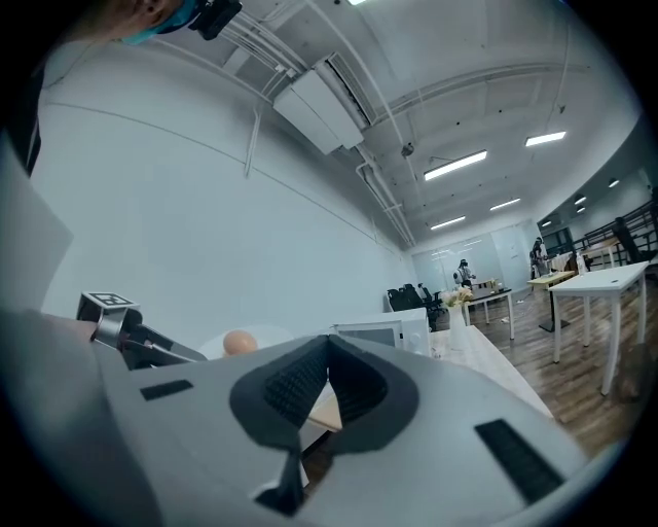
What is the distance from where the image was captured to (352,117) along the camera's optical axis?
4.287 ft

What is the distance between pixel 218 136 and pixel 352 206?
6.548 ft

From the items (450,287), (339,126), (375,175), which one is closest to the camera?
(339,126)

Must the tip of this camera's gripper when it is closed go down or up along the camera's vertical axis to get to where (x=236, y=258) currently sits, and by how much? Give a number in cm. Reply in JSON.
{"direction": "up", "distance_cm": 6.3}

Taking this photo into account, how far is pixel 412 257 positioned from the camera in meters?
5.533

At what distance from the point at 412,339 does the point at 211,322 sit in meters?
0.844

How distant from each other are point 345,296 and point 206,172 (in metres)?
1.511

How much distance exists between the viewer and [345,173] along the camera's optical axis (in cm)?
262.1

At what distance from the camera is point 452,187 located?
11.916 feet

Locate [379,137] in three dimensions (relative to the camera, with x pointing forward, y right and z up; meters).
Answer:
(2.189, 0.889, 2.128)

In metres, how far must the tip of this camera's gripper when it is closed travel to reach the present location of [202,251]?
0.795

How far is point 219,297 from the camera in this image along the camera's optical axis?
0.641 m

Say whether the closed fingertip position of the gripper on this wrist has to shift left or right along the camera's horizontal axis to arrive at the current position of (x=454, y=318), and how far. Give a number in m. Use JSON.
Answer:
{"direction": "right", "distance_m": 0.650}

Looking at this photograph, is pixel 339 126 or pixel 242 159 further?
pixel 339 126

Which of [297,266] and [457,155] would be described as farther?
[457,155]

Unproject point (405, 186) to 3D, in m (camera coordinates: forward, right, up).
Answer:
(3.604, 2.027, 1.941)

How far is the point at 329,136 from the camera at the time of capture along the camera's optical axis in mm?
1446

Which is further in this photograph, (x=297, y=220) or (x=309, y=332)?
(x=297, y=220)

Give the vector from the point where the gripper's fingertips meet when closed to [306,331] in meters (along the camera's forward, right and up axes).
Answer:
(0.904, -0.141, -0.438)

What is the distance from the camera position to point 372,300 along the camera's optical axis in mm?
2061

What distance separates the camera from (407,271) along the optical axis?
5132 mm

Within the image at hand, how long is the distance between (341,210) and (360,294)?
1.128m

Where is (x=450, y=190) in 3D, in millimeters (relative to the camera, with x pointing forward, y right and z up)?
(3787, 3751, 2139)

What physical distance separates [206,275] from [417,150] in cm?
371.6

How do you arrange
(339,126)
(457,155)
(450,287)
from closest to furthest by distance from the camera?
(339,126) → (457,155) → (450,287)

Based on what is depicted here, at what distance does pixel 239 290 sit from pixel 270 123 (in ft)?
5.929

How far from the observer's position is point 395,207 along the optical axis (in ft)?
9.152
